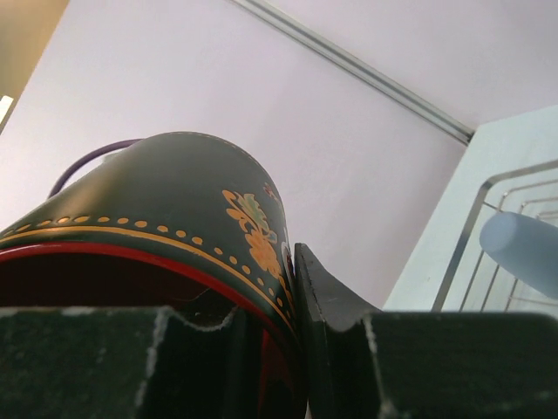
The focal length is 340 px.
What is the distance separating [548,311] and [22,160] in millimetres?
982

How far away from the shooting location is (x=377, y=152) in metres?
0.855

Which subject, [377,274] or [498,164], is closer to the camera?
[498,164]

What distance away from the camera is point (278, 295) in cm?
8.9

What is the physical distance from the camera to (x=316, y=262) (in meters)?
0.123

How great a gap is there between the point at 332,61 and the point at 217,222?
0.831 m

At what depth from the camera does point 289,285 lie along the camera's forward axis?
0.347 feet

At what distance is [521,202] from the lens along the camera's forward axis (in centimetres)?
55.3

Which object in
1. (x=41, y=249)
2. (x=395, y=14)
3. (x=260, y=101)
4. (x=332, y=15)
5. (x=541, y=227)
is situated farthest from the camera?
(x=260, y=101)

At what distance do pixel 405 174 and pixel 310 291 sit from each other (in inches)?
33.47

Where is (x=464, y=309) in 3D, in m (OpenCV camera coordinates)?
(0.311, 0.156, 0.556)

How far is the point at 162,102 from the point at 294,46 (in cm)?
33.3

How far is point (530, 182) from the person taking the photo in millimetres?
556

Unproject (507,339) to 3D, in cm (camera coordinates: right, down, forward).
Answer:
(2.3, 1.2, 3.3)

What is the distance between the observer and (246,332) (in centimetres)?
7.0

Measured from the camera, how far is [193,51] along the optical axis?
0.780 meters

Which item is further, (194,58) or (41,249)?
(194,58)

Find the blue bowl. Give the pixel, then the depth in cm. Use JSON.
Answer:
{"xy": [523, 249], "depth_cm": 36.4}

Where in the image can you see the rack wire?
(468, 226)
